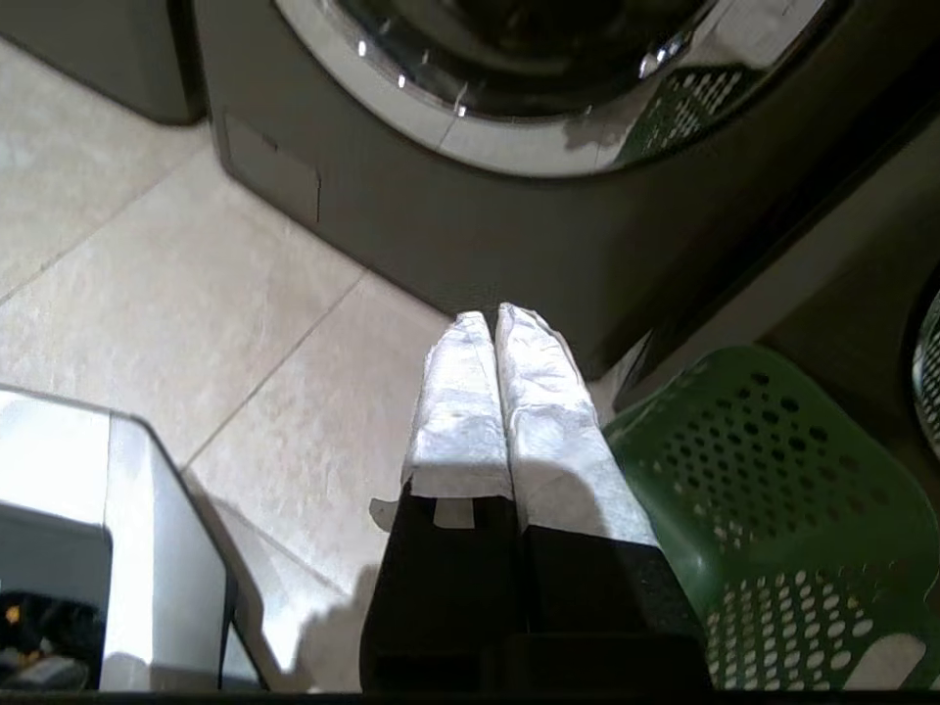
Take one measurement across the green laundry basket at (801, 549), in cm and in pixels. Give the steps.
Real size ≈ 30.1 cm
Endpoints: (715, 352), (853, 666)
Size in the image = √((853 − 715)² + (666 − 352)²) = 343 px
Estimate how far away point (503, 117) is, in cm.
60.2
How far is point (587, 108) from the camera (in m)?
0.556
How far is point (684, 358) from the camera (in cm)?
74.3
